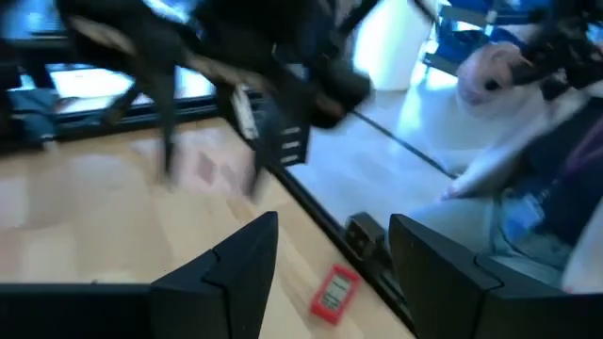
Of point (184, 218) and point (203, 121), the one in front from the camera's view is point (184, 218).
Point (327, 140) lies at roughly 90.6 in from the camera.
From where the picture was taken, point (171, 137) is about 6.4 in away.
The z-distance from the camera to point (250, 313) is 2.9 in.
